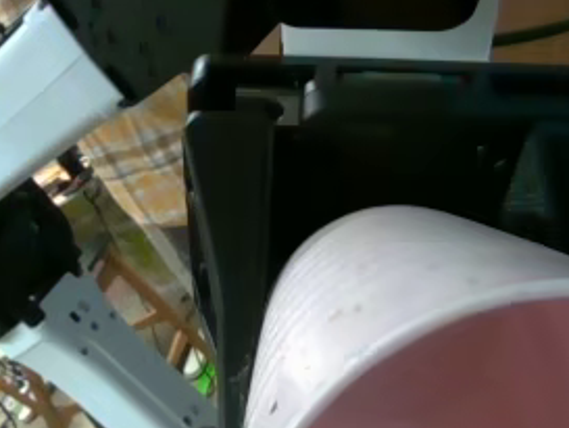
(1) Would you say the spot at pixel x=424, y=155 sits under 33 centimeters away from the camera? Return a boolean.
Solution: True
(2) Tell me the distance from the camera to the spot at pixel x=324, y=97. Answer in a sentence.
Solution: The range from the camera to the spot at pixel x=324, y=97 is 16.5 centimeters.
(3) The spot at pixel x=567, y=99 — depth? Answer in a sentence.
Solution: The z-distance from the camera to the spot at pixel x=567, y=99 is 16.7 centimeters.
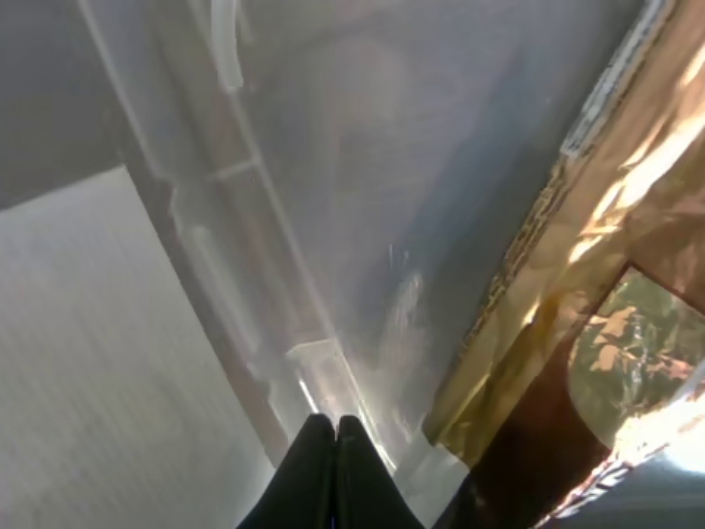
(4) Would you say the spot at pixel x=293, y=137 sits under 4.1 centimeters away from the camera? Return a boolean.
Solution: False
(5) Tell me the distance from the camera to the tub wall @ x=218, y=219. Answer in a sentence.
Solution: The range from the camera to the tub wall @ x=218, y=219 is 10.6 centimeters.
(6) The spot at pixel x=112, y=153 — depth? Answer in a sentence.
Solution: The z-distance from the camera to the spot at pixel x=112, y=153 is 10.0 centimeters.
